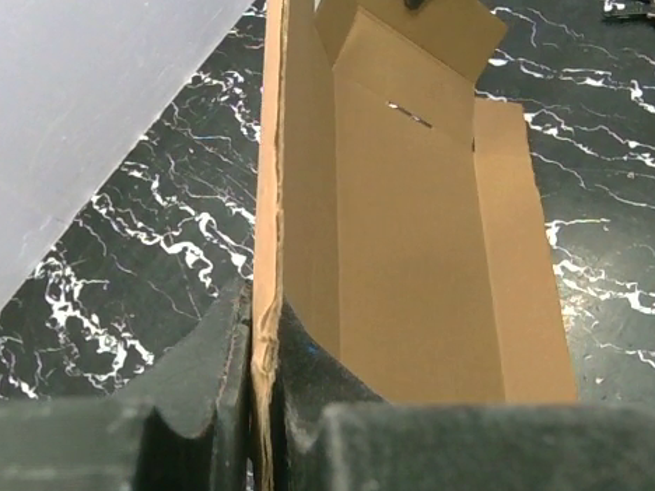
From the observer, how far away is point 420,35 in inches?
20.10

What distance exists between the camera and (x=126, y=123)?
774mm

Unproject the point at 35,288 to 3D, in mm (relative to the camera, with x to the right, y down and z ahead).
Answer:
(-376, 56, 747)

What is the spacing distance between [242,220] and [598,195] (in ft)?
1.176

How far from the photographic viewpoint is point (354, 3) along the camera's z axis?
0.464 meters

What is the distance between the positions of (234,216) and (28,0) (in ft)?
1.066

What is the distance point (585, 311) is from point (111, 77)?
58.7 centimetres

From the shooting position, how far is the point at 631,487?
3.3cm

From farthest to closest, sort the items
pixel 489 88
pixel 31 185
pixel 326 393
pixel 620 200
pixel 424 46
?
pixel 31 185, pixel 489 88, pixel 620 200, pixel 424 46, pixel 326 393

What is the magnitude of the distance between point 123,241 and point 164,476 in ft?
2.390

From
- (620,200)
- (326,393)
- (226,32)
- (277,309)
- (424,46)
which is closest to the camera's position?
(326,393)

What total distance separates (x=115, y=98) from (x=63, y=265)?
0.224m

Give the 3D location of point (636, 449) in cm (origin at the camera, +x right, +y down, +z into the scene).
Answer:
(1.6, 1.1, 3.4)

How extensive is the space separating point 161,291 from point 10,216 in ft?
0.725

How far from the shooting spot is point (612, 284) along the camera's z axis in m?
0.531

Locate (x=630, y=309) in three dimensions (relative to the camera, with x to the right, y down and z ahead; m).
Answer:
(0.245, 0.052, 0.520)

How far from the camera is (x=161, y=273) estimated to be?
27.18 inches

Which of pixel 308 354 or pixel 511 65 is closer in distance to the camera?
pixel 308 354

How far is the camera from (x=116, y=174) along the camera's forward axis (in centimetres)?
78.2

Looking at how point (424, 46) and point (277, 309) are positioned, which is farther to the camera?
point (424, 46)

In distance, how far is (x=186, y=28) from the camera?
0.780 m

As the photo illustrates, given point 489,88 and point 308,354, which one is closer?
point 308,354

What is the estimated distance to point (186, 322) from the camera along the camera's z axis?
2.134 feet
